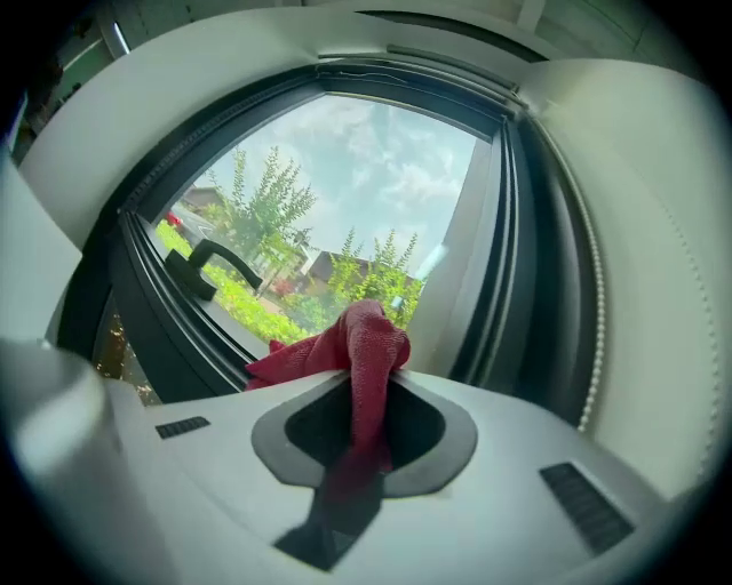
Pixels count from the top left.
Find the depth of the surface at 214,297. Tell me briefly. Answer: Maybe 170 millimeters.
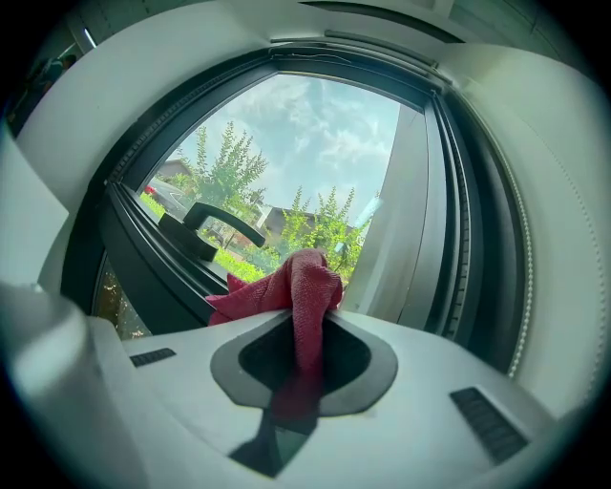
Find the depth of the surface at 323,326. Tell me briefly. Answer: Maybe 84 millimeters.
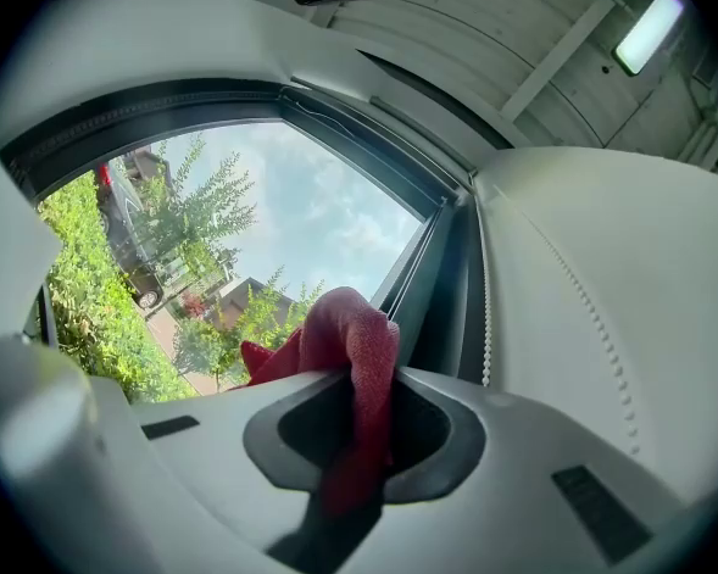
Find the depth of the surface at 394,386. Tell me briefly. Answer: Maybe 85 millimeters.
